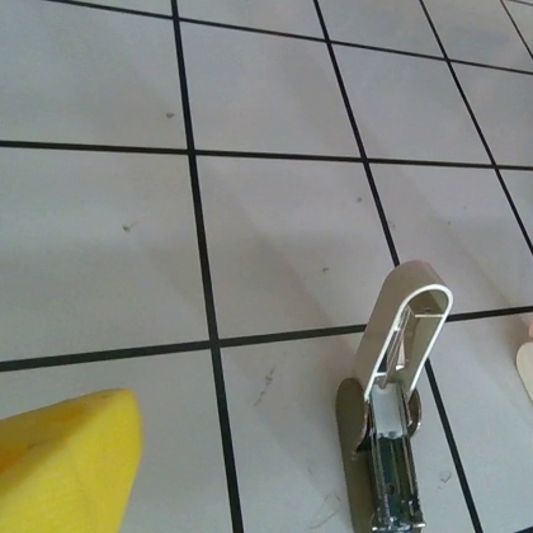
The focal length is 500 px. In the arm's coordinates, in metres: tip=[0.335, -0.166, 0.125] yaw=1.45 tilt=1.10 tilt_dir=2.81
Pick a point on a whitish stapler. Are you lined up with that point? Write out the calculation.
Whitish stapler: pixel (390, 433)
Spot straight below the gripper: (218, 489)
Gap right in the image ≈ 0.061 m
Gap up in the image ≈ 0.021 m
Image right, in the arm's axes = (cos(yaw), sin(yaw)) = (cos(1.45), sin(1.45)) = (0.121, 0.993)
Image up, in the arm's axes = (-sin(yaw), cos(yaw)) = (-0.993, 0.121)
Move = gap right × image right + gap up × image up = 0.061 × (0.121, 0.993) + 0.021 × (-0.993, 0.121) = (-0.013, 0.063) m
Goal = tip + move = (0.335, -0.166) + (-0.013, 0.063) = (0.322, -0.103) m
Length of the move = √((-0.013)² + 0.063²) = 0.064 m
Lined up (within 0.02 m)? 0.064 ≥ 0.02, so no
